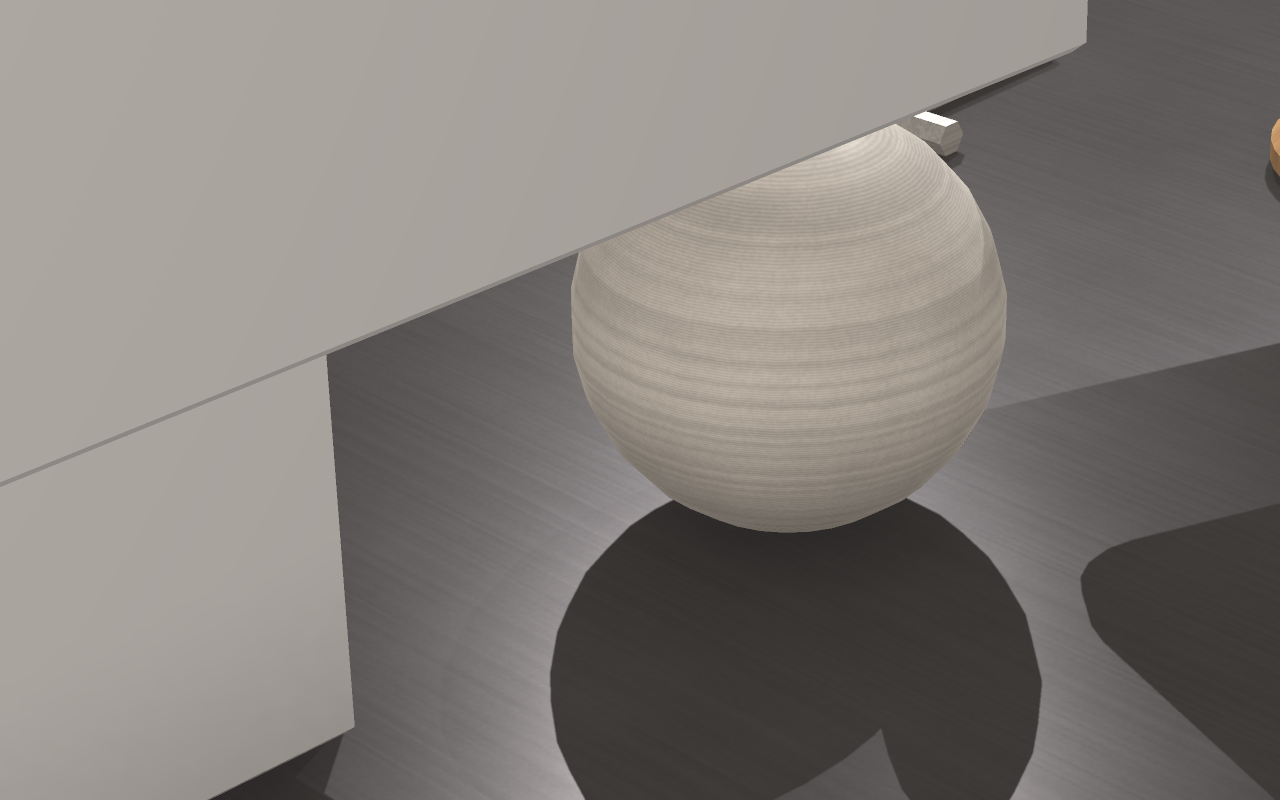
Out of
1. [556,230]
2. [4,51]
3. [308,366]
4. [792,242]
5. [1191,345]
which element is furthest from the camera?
[1191,345]

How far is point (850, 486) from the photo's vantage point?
1.718ft

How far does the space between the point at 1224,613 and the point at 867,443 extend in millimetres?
62

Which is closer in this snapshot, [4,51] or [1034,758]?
[4,51]

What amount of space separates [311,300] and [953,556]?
0.276m

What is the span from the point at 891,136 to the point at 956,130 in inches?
6.40

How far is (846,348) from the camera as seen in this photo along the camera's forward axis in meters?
0.510

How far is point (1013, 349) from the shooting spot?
1.995 ft

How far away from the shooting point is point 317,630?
478 millimetres

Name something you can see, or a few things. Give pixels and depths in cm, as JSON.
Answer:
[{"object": "ball", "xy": [798, 337], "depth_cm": 50.9}]

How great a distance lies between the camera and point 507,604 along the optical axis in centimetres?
53.3

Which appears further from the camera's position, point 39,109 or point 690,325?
point 690,325

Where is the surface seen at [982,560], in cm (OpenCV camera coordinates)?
(5.4, 2.5, 54.1)

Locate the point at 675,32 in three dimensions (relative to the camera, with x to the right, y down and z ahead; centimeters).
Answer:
(0.3, -3.2, 29.9)

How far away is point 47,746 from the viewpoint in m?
0.450

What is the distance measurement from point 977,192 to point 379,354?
0.430 ft

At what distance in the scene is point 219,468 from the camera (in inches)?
17.92

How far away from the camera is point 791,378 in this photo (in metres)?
0.510
